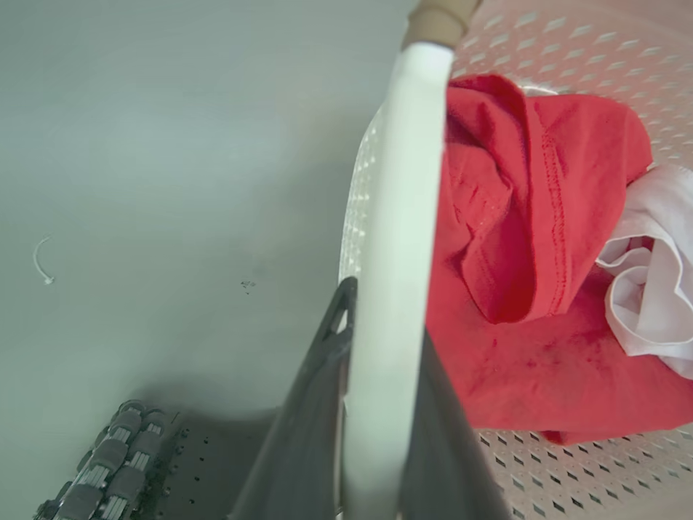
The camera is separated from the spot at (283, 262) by 38 centimetres.
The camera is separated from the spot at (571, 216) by 15 centimetres.
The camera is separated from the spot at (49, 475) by 41 centimetres.
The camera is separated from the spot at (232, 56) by 32 centimetres.
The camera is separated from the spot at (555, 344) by 16 centimetres.
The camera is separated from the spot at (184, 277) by 37 centimetres.
